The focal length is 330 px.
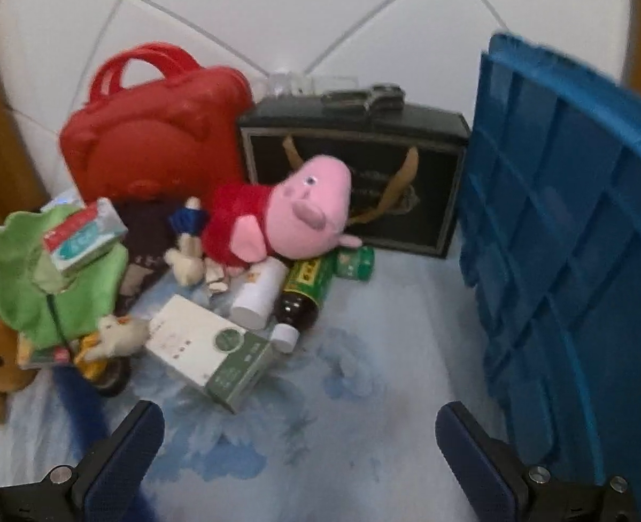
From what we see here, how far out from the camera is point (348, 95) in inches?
13.65

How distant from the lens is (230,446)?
0.25 m

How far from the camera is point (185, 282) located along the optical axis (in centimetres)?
37.7

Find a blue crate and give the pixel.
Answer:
[601, 263]

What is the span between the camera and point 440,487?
0.703 ft

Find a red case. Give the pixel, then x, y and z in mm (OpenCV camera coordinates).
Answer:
(157, 140), at (-203, -161, 367)

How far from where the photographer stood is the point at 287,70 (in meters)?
0.54

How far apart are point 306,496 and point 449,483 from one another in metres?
0.12

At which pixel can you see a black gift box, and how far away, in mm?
(355, 178), 373 mm

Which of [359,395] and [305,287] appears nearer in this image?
[359,395]

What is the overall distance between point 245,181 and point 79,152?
0.864 feet

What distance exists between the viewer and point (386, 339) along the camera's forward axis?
327mm

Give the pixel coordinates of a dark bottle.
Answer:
(304, 293)

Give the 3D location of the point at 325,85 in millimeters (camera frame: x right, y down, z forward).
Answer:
(14, -333, 564)

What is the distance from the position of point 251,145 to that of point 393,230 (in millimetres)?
203

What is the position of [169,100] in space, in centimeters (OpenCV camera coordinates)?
(-17.9, -20.3, 34.2)

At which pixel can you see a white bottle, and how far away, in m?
(256, 290), 0.334 m

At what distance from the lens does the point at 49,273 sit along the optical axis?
0.963 feet

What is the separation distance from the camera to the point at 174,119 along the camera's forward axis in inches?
13.96

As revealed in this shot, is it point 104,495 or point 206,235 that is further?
point 206,235

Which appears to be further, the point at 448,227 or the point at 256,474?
the point at 448,227

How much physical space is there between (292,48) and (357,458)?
0.63 meters
